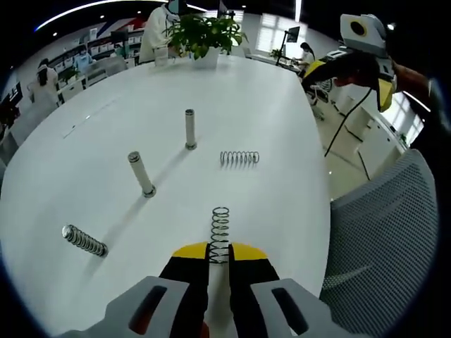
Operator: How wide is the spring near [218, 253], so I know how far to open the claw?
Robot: Roughly 17mm.
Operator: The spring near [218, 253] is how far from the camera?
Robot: Roughly 127mm.
